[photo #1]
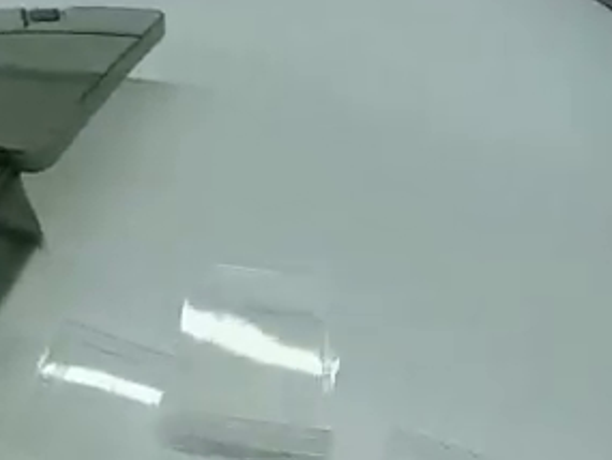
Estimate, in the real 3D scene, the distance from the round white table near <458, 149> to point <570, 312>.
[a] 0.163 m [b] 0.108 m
b
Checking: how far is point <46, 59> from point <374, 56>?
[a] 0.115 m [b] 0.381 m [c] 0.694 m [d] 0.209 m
d
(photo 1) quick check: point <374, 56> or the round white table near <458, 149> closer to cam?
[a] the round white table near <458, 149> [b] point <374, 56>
a
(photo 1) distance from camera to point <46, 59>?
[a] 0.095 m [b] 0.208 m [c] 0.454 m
b
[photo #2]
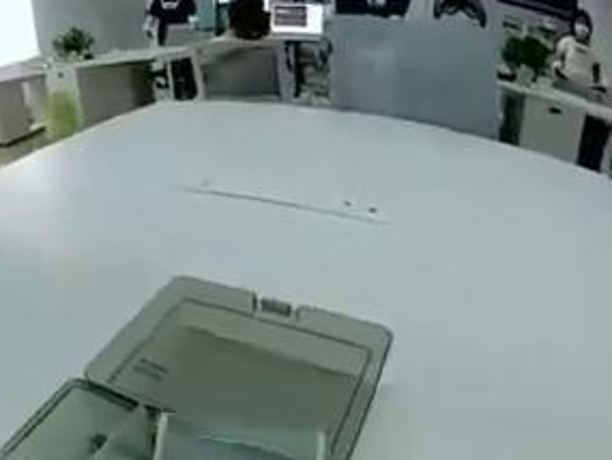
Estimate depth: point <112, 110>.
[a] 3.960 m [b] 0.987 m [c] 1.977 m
a
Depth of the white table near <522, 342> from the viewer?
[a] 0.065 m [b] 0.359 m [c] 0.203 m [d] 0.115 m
b
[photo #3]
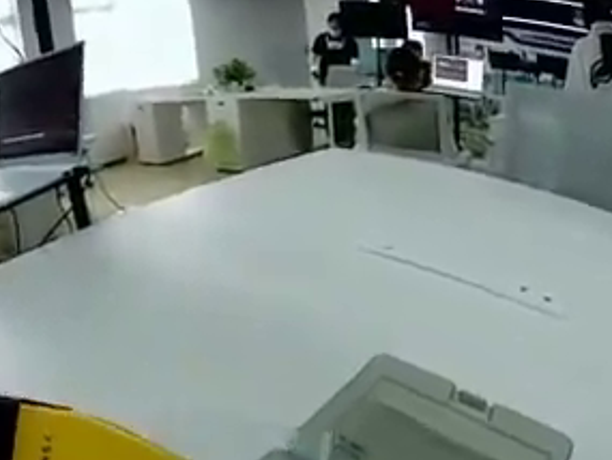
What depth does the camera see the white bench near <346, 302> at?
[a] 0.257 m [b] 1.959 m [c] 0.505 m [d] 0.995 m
c
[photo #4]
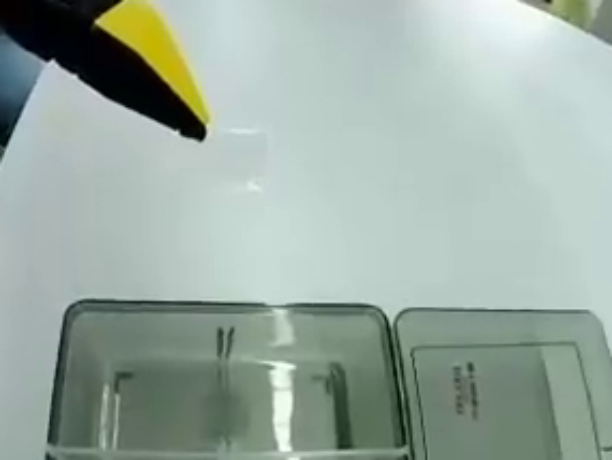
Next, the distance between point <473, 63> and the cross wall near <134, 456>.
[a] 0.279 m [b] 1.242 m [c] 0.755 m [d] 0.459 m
d
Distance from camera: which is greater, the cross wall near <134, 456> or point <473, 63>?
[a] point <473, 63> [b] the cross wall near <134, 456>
a
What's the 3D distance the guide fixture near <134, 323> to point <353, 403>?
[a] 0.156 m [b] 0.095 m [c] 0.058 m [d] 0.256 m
b
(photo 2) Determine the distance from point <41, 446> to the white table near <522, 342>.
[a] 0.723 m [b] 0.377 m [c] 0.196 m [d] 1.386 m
b
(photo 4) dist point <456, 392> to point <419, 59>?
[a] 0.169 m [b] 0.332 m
b
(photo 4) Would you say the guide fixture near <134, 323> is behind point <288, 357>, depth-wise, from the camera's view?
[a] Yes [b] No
b
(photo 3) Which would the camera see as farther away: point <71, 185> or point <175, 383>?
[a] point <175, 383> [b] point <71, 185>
b
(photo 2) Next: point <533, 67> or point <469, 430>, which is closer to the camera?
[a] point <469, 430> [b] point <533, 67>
a
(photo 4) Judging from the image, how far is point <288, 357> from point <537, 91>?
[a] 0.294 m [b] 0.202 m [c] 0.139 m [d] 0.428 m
d
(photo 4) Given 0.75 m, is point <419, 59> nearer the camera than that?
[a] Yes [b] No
a
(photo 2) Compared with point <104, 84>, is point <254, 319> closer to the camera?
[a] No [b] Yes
b
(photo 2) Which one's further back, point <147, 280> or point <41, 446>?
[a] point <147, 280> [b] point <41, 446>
a
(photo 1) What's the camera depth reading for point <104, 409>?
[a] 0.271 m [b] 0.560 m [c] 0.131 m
c
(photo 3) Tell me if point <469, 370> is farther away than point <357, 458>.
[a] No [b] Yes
b
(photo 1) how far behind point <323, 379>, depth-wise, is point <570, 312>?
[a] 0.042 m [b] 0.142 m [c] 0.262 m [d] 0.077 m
a
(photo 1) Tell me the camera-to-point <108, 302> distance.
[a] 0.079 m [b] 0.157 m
b
